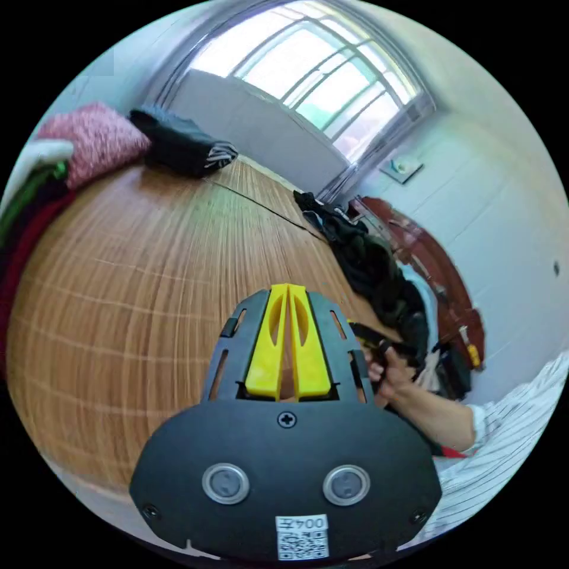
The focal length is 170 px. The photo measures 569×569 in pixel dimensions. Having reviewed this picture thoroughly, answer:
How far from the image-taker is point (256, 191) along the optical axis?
695 millimetres

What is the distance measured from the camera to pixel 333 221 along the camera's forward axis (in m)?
0.845

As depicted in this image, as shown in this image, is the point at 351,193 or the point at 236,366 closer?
the point at 236,366

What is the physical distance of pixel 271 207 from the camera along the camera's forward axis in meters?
0.674

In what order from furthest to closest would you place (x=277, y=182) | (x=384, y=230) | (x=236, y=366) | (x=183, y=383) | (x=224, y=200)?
(x=384, y=230) > (x=277, y=182) > (x=224, y=200) > (x=183, y=383) > (x=236, y=366)

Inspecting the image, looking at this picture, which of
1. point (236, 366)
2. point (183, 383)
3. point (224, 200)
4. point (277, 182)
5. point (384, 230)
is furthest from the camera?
point (384, 230)

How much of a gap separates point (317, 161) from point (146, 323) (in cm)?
237.5

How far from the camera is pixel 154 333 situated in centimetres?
18.0

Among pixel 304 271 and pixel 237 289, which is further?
pixel 304 271

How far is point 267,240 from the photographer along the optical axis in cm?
49.4

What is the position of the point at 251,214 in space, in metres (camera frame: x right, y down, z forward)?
(-0.126, -0.260, 0.528)

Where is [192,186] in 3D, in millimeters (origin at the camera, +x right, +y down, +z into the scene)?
(-302, -328, 413)

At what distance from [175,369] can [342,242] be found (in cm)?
86.9

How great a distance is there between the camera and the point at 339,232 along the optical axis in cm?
83.7

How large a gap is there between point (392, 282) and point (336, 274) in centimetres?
29.7

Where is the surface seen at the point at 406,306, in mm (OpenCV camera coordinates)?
(645, 87, 767)

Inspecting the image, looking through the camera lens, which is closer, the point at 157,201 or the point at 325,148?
the point at 157,201

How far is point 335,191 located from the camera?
2.066 metres

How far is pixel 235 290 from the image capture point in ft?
1.031

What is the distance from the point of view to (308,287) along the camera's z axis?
0.482 meters

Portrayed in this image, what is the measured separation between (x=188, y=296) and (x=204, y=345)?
0.284 feet

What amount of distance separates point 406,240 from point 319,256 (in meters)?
1.371

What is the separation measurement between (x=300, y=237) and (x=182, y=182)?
1.604ft
